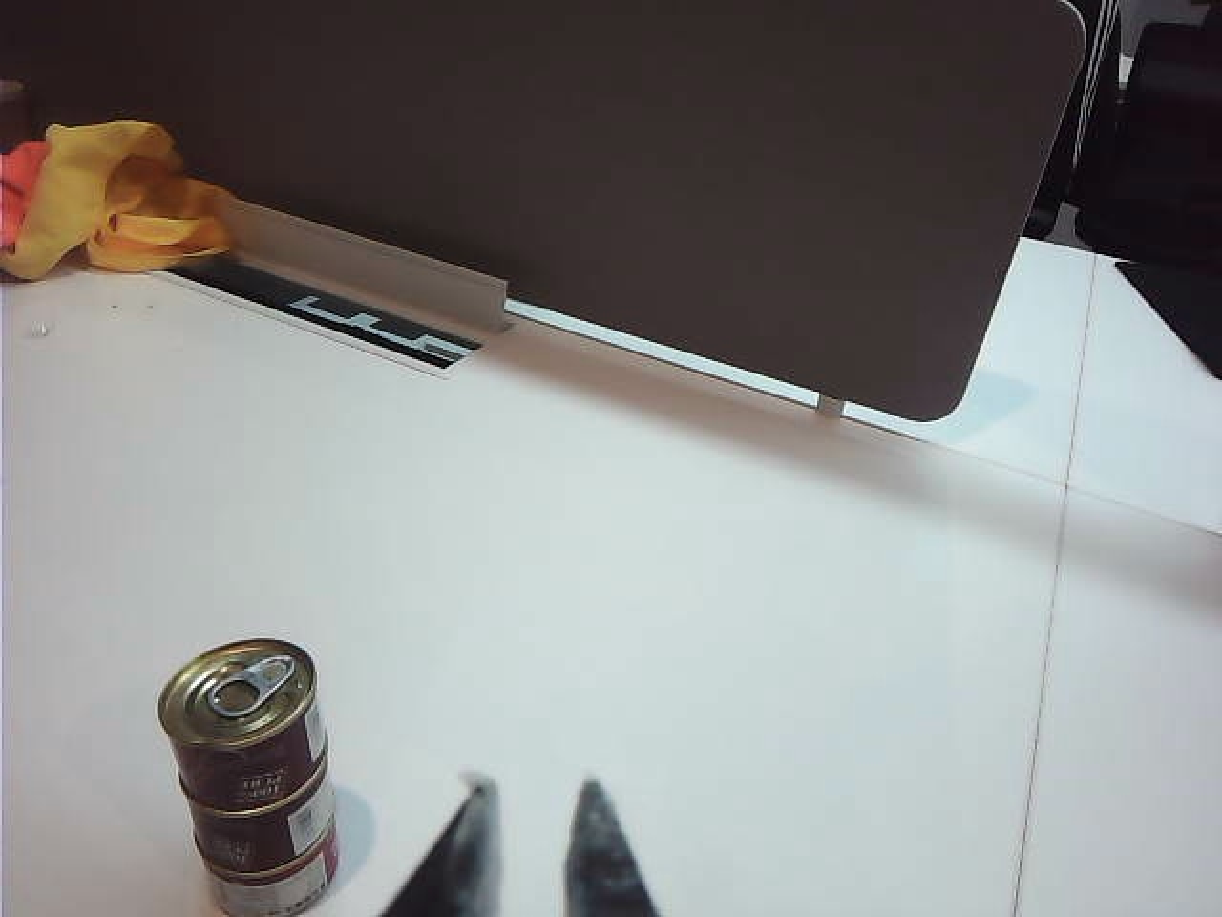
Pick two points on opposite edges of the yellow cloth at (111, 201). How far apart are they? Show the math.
True span ~ 14.4 cm
Edge pixels: (106, 124), (116, 271)
Span in pixels = sqrt((116 - 106)**2 + (271 - 124)**2) = 147 px
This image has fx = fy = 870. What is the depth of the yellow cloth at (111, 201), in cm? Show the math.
Distance from the camera = focal length * true span / span in pixels = 870 * 14.4 / 147 = 85.2 cm
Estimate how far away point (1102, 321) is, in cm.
103.6
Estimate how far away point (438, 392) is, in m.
0.739
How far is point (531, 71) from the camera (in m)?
0.726
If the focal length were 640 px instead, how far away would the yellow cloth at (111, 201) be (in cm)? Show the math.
Distance from the camera = focal length * true span / span in pixels = 640 * 14.4 / 147 = 62.7 cm
